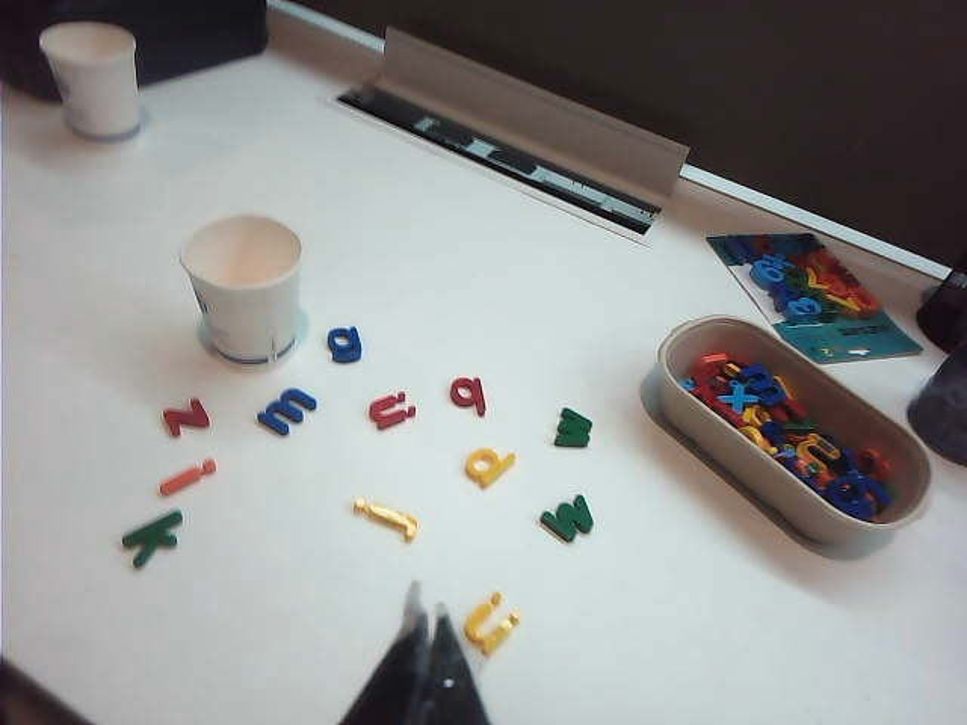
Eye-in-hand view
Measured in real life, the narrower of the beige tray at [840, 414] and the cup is the cup.
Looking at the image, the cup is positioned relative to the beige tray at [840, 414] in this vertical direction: up.
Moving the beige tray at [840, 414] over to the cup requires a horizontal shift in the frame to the left.
